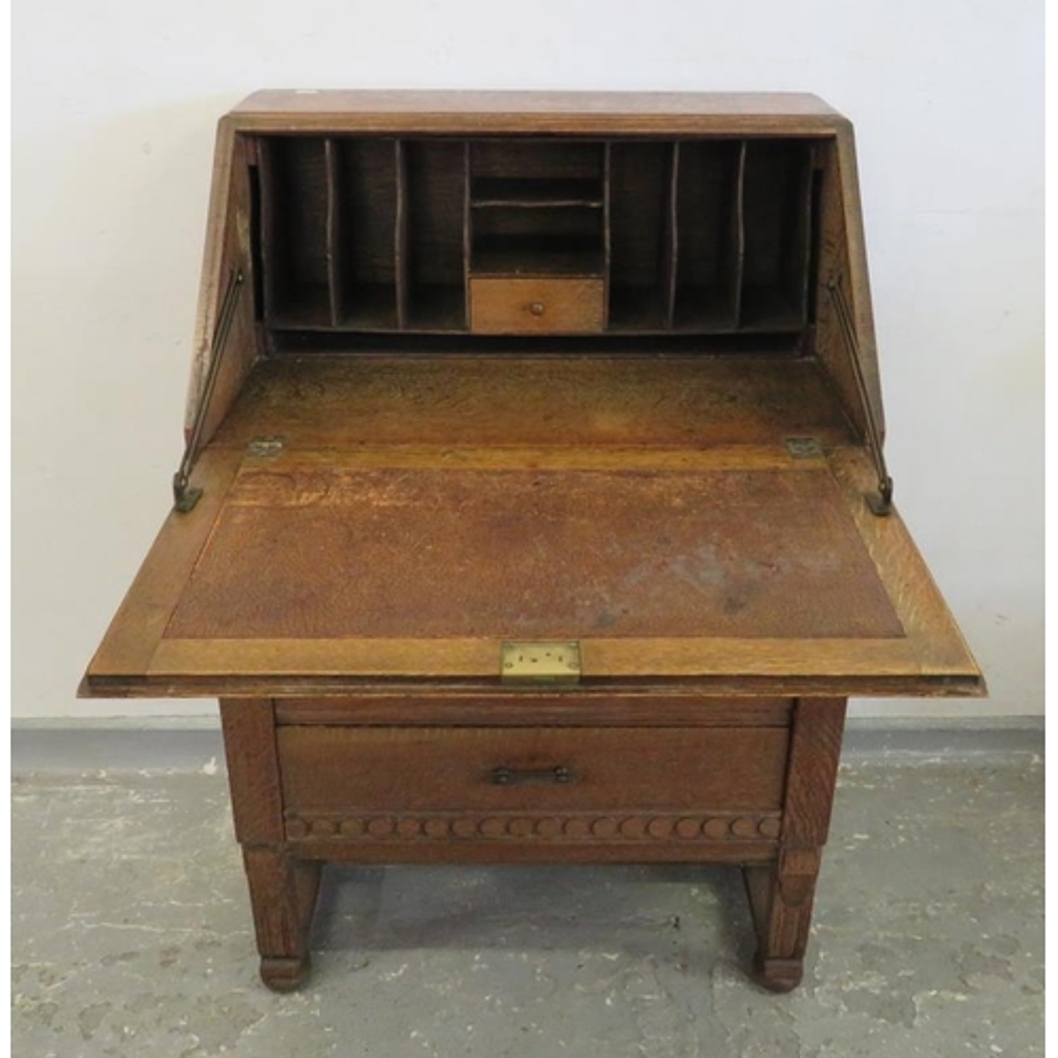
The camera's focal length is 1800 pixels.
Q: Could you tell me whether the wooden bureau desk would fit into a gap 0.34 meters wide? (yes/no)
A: no
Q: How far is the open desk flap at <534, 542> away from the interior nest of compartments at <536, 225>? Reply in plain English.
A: The distance separating the open desk flap at <534, 542> and the interior nest of compartments at <536, 225> is roughly 0.52 meters.
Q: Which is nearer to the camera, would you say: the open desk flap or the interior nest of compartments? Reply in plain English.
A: Comparing how far the open desk flap and the interior nest of compartments are from the camera, the nearer is the open desk flap.
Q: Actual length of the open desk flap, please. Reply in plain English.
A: Judging from the image, the open desk flap is about 0.77 meters long.
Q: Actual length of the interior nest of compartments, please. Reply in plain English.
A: In the real world, the longest dimension of the interior nest of compartments is about 0.67 meters.
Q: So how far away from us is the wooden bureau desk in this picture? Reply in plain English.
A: The range from the camera to the wooden bureau desk is 1.94 meters.
